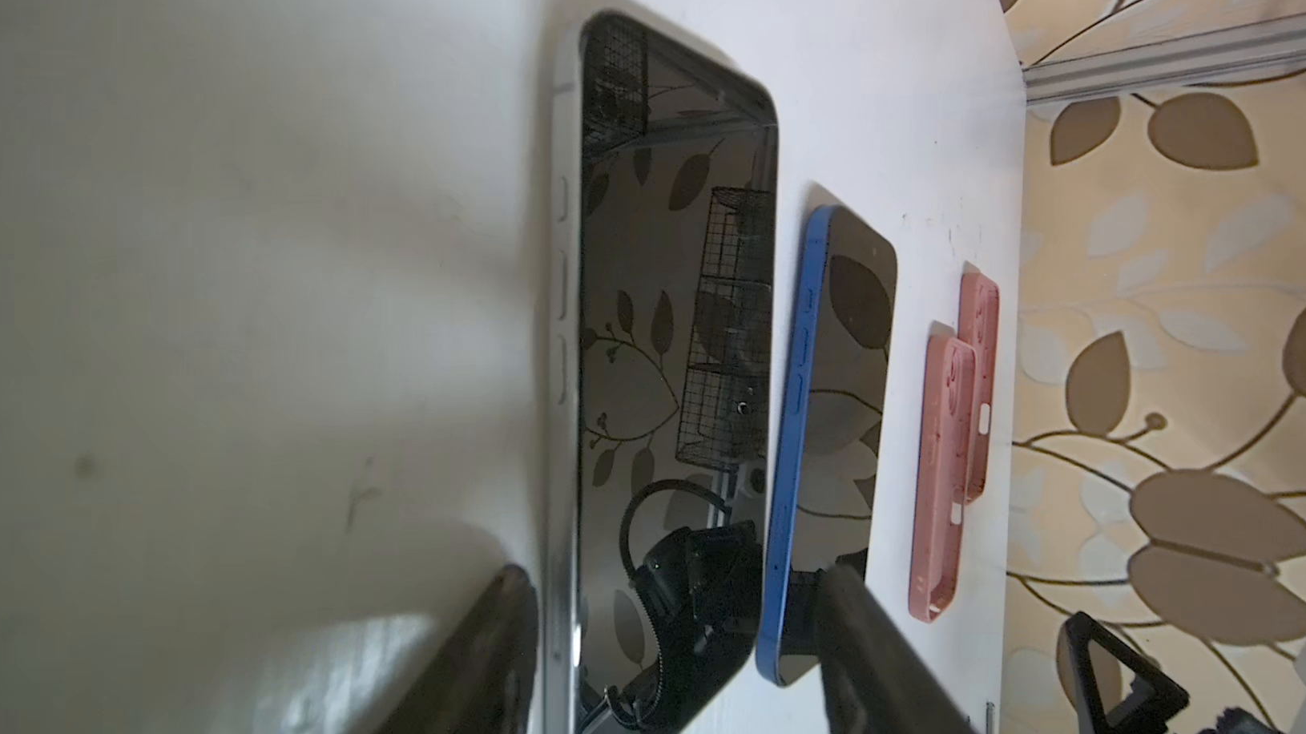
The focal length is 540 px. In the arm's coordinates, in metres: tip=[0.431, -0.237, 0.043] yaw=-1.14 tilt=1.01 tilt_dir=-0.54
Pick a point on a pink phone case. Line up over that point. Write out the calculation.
Pink phone case: pixel (977, 290)
Where the gripper would land: (605, 574)
Offset right in the picture: about 0.368 m
Offset up in the picture: about 0.063 m
Picture right, in the arm's axes = (cos(yaw), sin(yaw)) = (cos(-1.14), sin(-1.14)) = (0.418, -0.909)
Picture up, in the arm's axes = (-sin(yaw), cos(yaw)) = (0.909, 0.418)
Move = offset right * picture right + offset up * picture up = 0.368 * (0.418, -0.909) + 0.063 * (0.909, 0.418) = (0.211, -0.308) m
Goal = tip + move = (0.431, -0.237) + (0.211, -0.308) = (0.642, -0.545) m
Length of the move = sqrt(0.211^2 + (-0.308)^2) = 0.373 m
Already lined up (within 0.02 m)? 0.373 >= 0.02, so no
